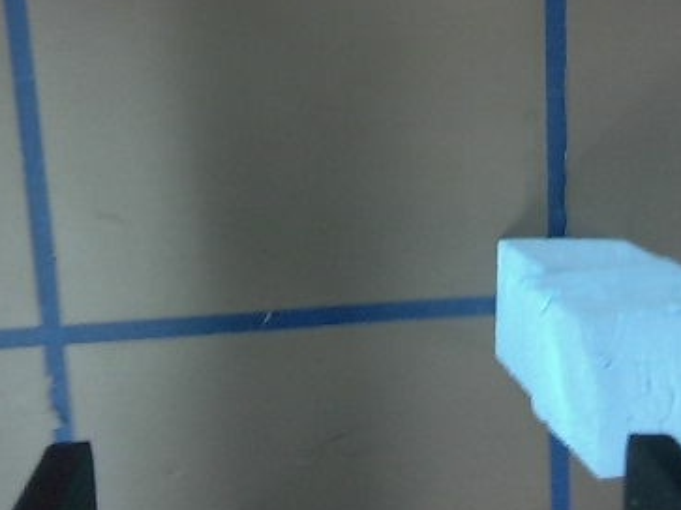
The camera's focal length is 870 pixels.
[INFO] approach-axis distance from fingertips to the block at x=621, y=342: 14.4 cm
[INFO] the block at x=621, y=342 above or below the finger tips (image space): above
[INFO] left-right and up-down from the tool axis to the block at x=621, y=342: right: 10.4 cm, down: 2.7 cm
